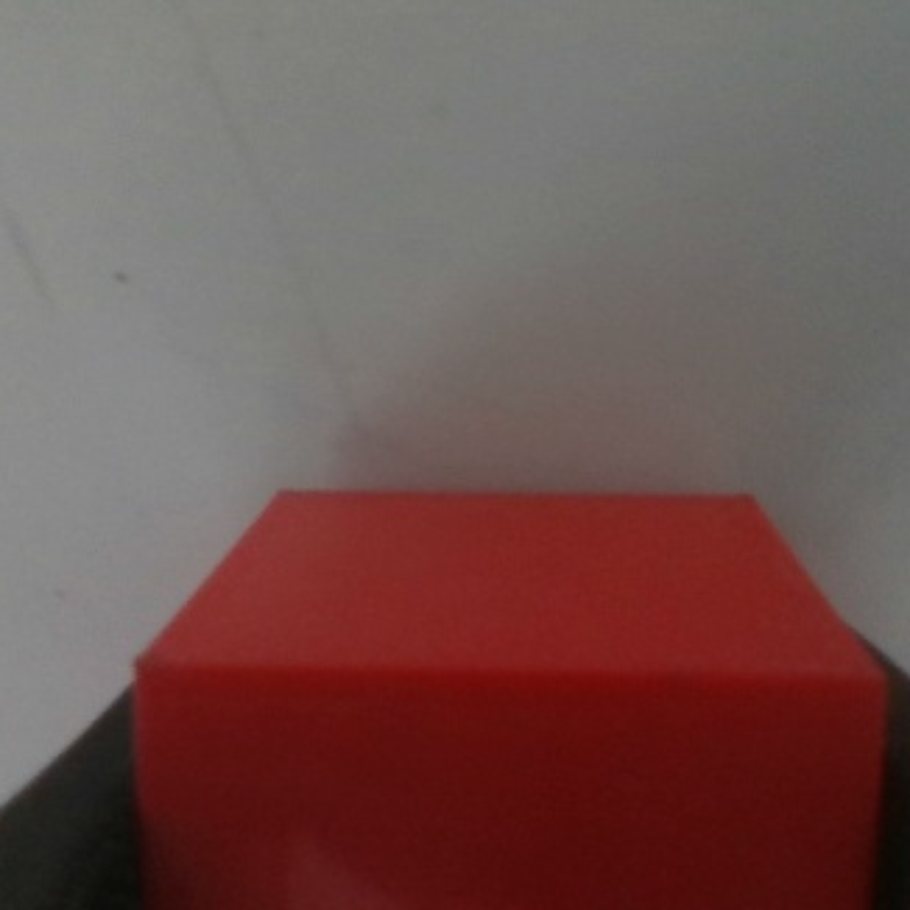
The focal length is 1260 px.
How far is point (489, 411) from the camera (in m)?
0.142
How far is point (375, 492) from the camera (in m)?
0.143
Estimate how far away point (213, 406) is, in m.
0.142
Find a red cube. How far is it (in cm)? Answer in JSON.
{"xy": [509, 702], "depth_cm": 9.2}
